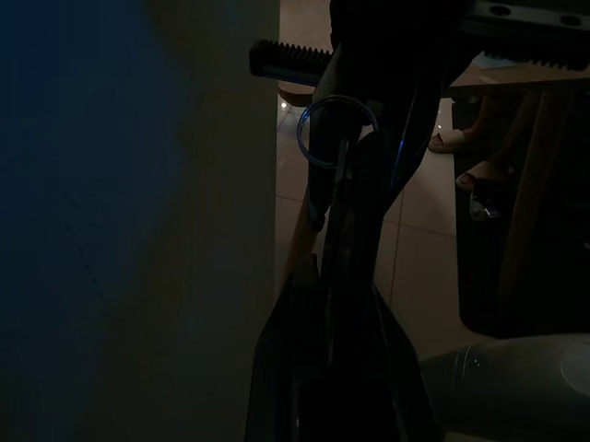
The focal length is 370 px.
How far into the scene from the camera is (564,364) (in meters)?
0.35

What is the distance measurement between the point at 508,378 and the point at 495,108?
85.0 centimetres

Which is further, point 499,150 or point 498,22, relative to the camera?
point 499,150

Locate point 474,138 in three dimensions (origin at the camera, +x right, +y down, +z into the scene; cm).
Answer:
(50.7, -24.9, 107.2)

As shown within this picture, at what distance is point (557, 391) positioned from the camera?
34.1 cm

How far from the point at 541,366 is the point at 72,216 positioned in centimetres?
41.5

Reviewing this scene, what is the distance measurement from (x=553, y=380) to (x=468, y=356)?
0.09 meters

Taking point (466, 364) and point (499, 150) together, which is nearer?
point (466, 364)

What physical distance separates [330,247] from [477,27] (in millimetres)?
86

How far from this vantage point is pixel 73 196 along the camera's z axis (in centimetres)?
16.7

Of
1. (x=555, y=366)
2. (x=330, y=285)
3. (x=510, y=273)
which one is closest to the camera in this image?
(x=330, y=285)

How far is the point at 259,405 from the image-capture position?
0.211 feet

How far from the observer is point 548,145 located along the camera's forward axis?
0.65 metres

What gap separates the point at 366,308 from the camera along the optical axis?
71 mm

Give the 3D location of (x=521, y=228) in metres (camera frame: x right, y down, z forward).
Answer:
(0.468, 0.010, 0.780)

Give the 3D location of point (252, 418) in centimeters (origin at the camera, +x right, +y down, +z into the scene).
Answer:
(-0.8, 3.3, 6.3)

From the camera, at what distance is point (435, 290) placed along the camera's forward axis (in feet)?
2.97

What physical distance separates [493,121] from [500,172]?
14.9 cm

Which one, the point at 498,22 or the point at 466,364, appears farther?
the point at 466,364

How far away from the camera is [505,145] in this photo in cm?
97.3

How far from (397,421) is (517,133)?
1062 millimetres

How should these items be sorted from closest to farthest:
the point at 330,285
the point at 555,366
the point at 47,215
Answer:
the point at 330,285 < the point at 47,215 < the point at 555,366

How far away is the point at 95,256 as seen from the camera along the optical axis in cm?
19.1
